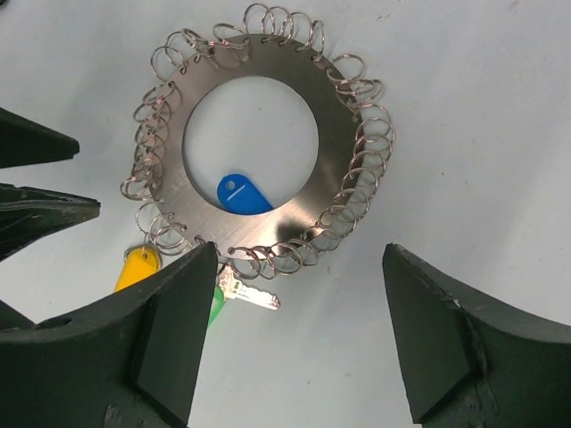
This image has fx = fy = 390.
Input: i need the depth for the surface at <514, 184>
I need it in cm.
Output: 22 centimeters or so.
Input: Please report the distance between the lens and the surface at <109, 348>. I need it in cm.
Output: Depth: 7 centimeters.
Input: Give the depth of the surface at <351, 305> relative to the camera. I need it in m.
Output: It's roughly 0.24 meters from the lens.
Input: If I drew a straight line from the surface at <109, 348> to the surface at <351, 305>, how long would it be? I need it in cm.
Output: Just about 18 centimeters.
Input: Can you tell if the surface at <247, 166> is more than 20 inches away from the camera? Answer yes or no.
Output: no
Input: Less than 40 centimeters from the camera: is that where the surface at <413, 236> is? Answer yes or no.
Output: yes
